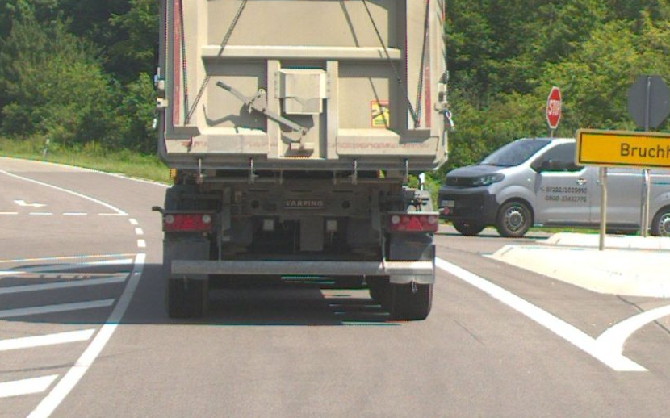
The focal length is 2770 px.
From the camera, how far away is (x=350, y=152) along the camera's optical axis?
77.5ft

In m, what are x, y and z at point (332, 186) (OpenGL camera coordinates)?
(-0.02, 0.20, -24.37)

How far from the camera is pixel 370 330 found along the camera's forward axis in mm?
23633

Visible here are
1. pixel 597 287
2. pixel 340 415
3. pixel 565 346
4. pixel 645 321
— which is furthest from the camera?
pixel 597 287

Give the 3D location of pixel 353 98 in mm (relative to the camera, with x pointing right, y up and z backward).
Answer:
(167, 938, -23765)

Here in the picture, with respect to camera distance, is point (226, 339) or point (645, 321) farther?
point (645, 321)

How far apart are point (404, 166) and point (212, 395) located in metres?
6.63

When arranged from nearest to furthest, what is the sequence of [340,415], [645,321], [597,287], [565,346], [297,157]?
[340,415] → [565,346] → [297,157] → [645,321] → [597,287]

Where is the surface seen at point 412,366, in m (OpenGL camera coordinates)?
(0.56, -1.13, -19.89)

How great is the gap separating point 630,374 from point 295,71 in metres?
5.46

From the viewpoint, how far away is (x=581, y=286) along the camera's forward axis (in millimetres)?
31088

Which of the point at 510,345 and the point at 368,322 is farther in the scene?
the point at 368,322

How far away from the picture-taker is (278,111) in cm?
2371

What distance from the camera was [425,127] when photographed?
23.8 meters

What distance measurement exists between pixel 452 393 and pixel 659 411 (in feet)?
5.39

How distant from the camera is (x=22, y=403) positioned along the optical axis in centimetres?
1670

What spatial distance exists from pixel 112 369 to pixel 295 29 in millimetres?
5498

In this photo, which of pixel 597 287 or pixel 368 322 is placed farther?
pixel 597 287

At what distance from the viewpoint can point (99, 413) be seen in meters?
16.0

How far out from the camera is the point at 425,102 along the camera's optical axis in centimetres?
2379

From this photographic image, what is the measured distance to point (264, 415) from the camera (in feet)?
52.8

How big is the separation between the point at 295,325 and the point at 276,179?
139cm

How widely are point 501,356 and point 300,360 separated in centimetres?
156
